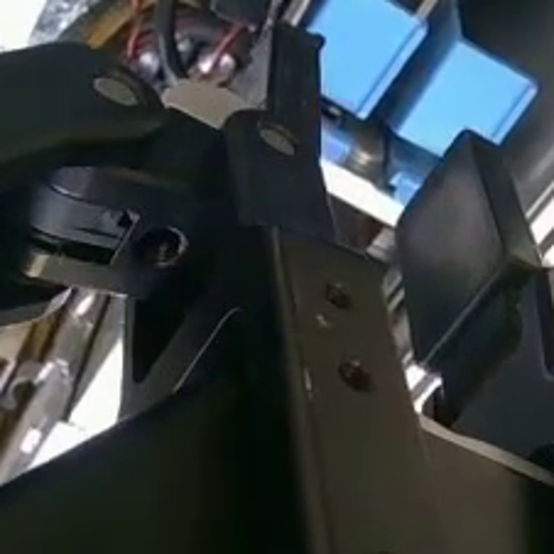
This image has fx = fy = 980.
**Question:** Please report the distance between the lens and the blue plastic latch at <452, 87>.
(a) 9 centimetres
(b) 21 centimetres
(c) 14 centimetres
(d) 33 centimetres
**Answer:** b

